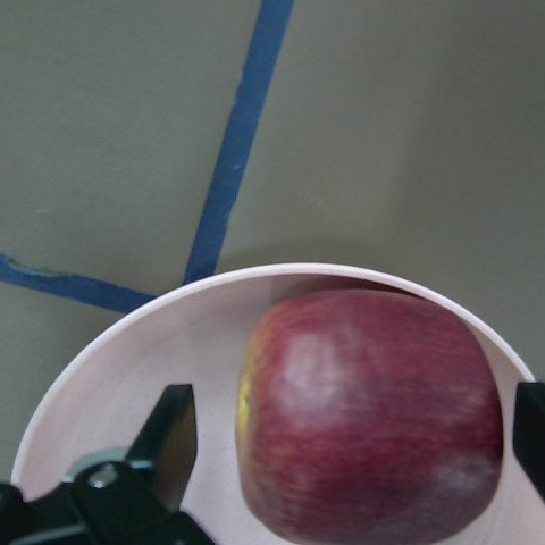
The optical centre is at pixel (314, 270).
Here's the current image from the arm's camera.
where's the dark red apple relative to the fingertips? xyz in millimetres, axes x right, y down, z forward
Answer:
(2, -2, -26)
